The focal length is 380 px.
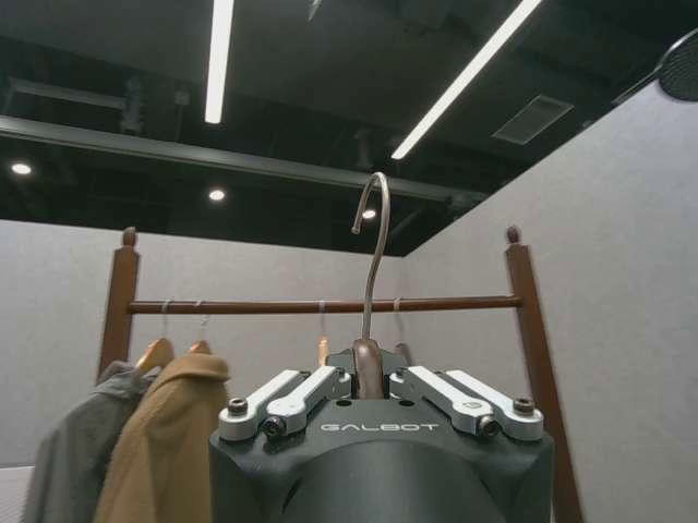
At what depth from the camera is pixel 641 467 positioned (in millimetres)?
1048

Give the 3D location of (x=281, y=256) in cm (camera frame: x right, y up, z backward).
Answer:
(-42.0, -6.0, -238.0)

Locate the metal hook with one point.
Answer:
[380, 246]

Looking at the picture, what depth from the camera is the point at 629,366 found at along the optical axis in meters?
1.093

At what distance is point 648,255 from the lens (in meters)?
1.079

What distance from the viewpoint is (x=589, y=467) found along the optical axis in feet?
3.804

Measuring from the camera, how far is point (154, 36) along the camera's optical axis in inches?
108.10

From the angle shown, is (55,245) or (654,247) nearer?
(654,247)

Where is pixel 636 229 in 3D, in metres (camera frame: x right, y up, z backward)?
(0.854, 0.053, -1.111)

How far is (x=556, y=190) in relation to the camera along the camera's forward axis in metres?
1.335

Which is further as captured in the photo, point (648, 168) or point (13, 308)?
point (13, 308)

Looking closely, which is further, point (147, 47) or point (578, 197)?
point (147, 47)

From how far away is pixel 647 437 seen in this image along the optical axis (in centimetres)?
104.5

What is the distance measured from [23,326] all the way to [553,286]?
7.906 ft

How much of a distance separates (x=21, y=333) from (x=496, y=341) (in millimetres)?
2224

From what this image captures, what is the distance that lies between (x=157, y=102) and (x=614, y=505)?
4301 millimetres

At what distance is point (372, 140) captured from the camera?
166.76 inches

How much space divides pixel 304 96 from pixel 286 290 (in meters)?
2.020
